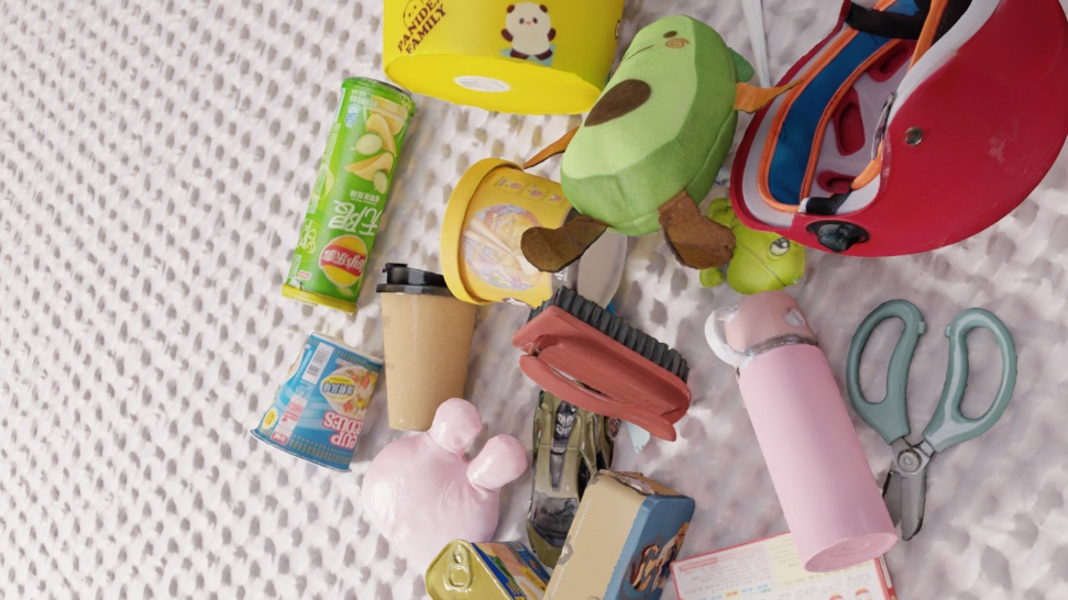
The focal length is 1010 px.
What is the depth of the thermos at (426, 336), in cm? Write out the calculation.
Edge pixels: (404, 263), (418, 431)
True size across the line of sight ≈ 14.8 cm
Size in pixels = √((418 - 404)² + (431 - 263)²) = 169 px
Distance from the camera = focal length × true size / size in pixels = 1010 × 14.8 / 169 = 88.4 cm
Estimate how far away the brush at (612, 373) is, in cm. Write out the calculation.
Edge pixels: (526, 321), (686, 412)
True size across the line of sight ≈ 13.9 cm
Size in pixels = √((686 - 526)² + (412 - 321)²) = 184 px
Distance from the camera = focal length × true size / size in pixels = 1010 × 13.9 / 184 = 76.3 cm
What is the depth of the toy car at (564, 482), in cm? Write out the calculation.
Edge pixels: (578, 408), (547, 566)
True size across the line of sight ≈ 13.1 cm
Size in pixels = √((578 - 547)² + (566 - 408)²) = 161 px
Distance from the camera = focal length × true size / size in pixels = 1010 × 13.1 / 161 = 82.2 cm
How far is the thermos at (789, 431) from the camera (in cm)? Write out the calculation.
Edge pixels: (742, 298), (856, 565)
True size across the line of sight ≈ 20.1 cm
Size in pixels = √((856 - 742)² + (565 - 298)²) = 290 px
Distance from the camera = focal length × true size / size in pixels = 1010 × 20.1 / 290 = 70.0 cm
